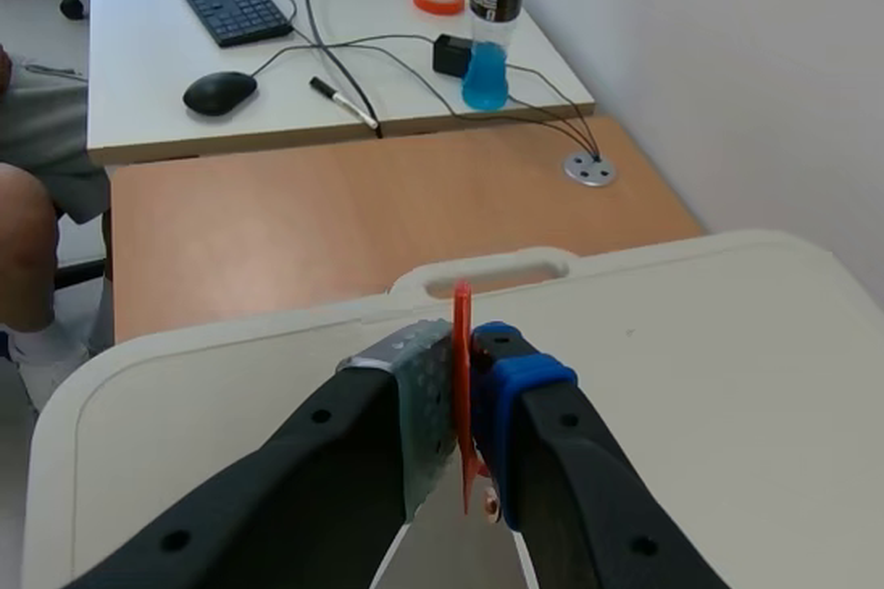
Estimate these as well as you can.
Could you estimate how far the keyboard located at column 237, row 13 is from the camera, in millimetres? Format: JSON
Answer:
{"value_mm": 960}
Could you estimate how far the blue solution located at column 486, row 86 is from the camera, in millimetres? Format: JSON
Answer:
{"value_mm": 912}
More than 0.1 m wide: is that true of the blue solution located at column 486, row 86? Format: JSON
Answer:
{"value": false}
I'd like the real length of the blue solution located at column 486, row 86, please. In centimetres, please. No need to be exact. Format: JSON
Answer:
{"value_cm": 9}
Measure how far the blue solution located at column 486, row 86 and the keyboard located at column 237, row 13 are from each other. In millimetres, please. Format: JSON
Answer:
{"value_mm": 411}
